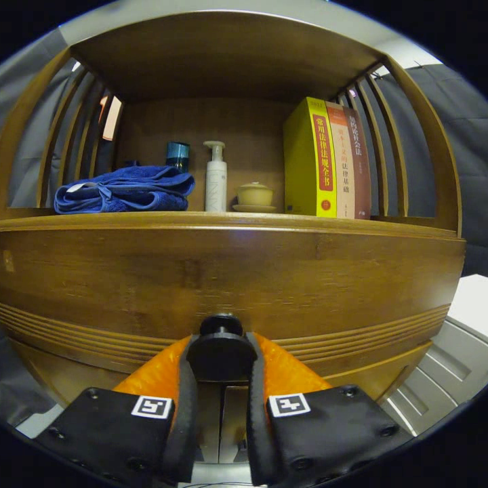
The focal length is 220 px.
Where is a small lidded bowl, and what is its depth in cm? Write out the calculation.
Position in the image: (254, 196)
Edge pixels: (236, 197), (273, 197)
Span in the image = 273 - 236 = 37 px
Actual span ≈ 7.9 cm
Distance from the camera = focal length · actual span / span in the image = 220 · 7.9 / 37 = 47.0 cm
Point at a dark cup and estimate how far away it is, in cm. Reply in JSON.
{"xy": [177, 154], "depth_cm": 46.4}
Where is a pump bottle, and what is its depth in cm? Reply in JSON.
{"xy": [215, 177], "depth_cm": 48.4}
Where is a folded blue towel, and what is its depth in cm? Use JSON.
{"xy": [125, 190], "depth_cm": 24.2}
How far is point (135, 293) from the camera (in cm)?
14.3
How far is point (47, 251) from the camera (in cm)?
13.5
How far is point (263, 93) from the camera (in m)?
0.46
